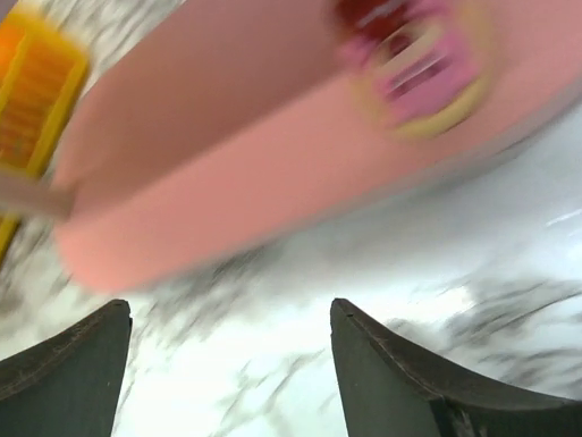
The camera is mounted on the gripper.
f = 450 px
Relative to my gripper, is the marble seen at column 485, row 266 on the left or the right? right
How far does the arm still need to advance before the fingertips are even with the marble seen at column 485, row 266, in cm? 3.5
